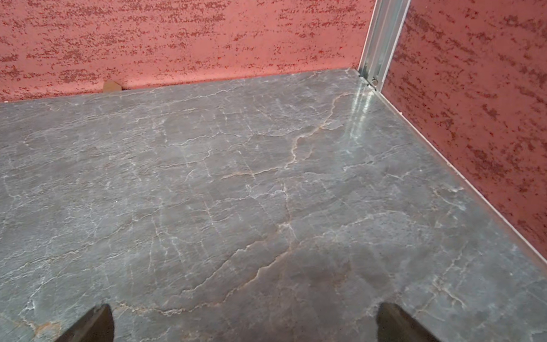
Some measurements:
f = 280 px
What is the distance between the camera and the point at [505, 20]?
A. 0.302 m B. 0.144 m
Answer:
A. 0.302 m
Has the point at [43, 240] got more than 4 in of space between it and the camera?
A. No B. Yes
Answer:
B. Yes
